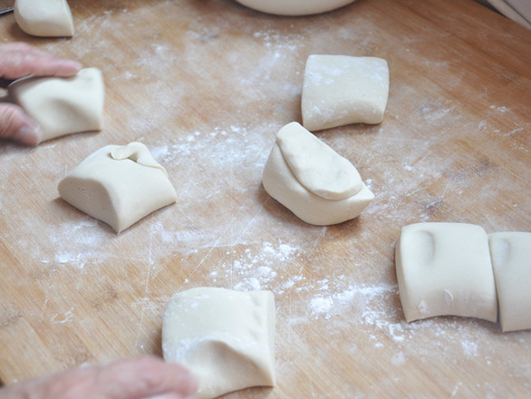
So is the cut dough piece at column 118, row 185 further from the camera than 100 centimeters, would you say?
No.
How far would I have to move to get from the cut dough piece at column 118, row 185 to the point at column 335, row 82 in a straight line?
Approximately 16.6 centimeters.
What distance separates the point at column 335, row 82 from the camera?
Approximately 64.4 centimeters.
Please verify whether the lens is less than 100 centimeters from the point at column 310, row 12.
Yes.
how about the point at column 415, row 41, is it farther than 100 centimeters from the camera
No.
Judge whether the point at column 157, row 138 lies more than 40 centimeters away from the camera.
Yes.
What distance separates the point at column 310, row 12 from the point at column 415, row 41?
Approximately 8.5 centimeters.
